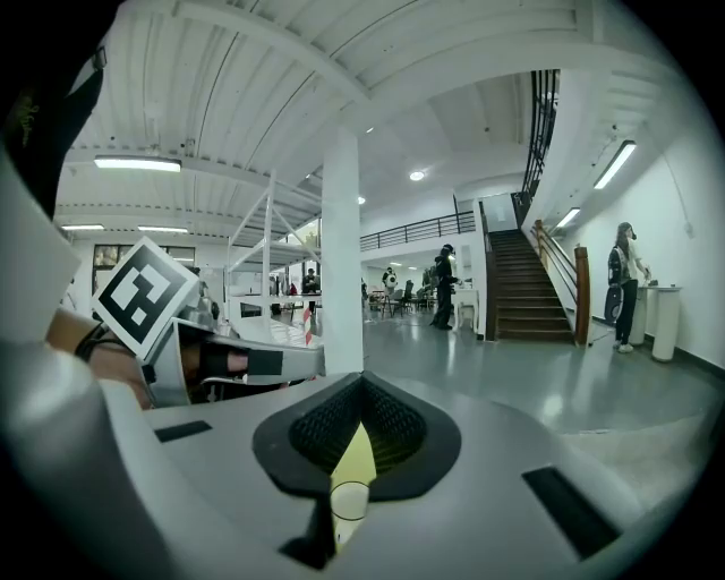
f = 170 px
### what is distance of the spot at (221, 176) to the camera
The spot at (221, 176) sits about 1.769 metres away.

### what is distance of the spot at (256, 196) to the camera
The spot at (256, 196) sits about 2.752 metres away.

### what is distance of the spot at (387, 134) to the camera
The spot at (387, 134) sits about 3.792 metres away.

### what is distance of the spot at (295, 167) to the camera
The spot at (295, 167) sits about 2.023 metres away.

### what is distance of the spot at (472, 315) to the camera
The spot at (472, 315) sits about 2.941 metres away.

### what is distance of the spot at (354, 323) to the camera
The spot at (354, 323) sits about 1.370 metres away.

